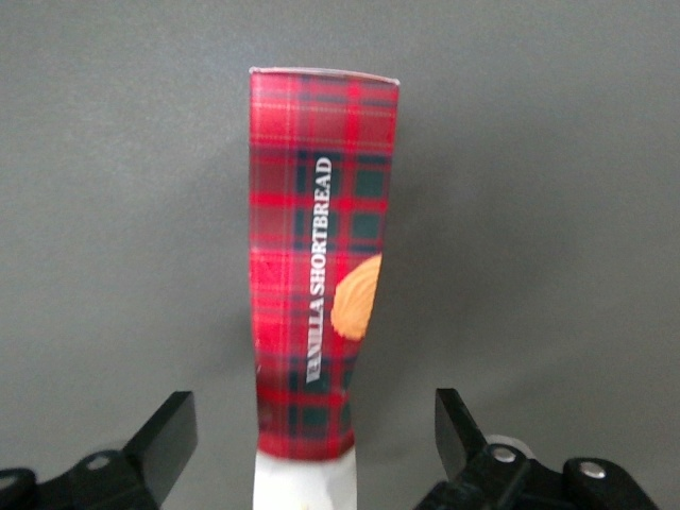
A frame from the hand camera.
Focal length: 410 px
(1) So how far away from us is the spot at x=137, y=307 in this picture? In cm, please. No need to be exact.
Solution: 22
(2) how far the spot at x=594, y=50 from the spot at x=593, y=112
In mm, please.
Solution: 30
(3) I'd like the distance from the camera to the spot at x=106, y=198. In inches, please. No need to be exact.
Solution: 8
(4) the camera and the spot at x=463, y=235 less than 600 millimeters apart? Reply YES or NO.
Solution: YES.
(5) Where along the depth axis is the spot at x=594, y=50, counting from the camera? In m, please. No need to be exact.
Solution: 0.21
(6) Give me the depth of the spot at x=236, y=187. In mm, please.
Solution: 211
